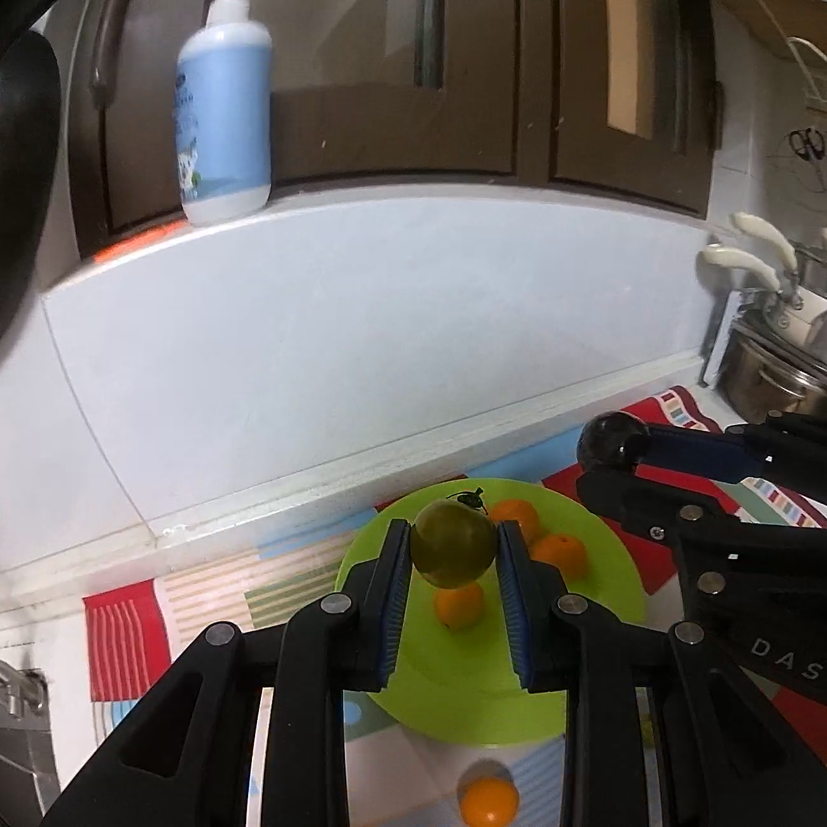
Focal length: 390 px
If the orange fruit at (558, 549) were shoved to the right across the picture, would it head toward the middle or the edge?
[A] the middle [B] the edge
B
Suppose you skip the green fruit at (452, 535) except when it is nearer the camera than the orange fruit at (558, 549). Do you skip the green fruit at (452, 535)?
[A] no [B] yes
A
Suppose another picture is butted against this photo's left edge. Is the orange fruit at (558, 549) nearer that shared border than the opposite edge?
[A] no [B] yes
A
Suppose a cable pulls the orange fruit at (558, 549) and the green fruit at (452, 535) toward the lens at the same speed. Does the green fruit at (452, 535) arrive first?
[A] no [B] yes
B
